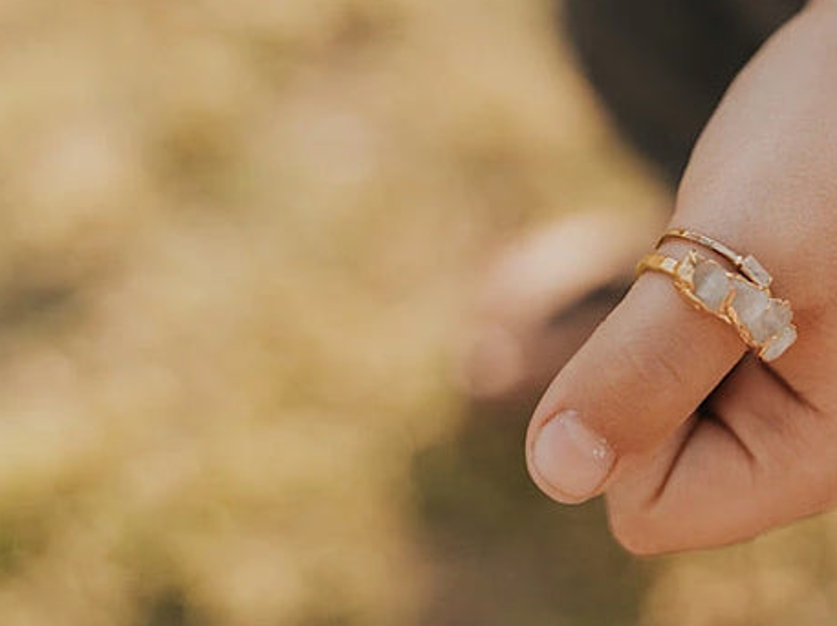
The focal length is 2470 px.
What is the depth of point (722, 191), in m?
0.34
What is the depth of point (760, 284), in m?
0.34
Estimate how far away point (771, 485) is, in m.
0.35
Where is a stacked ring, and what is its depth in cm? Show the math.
Pixel: (728, 291)
Endpoints: (658, 240), (793, 341)
Size in the image = √((793 - 658)² + (341 - 240)²) = 169 px
Real size ≈ 2.3 cm
Distance = focal length · real size / size in the image = 2470 · 2.3 / 169 = 33.6 cm
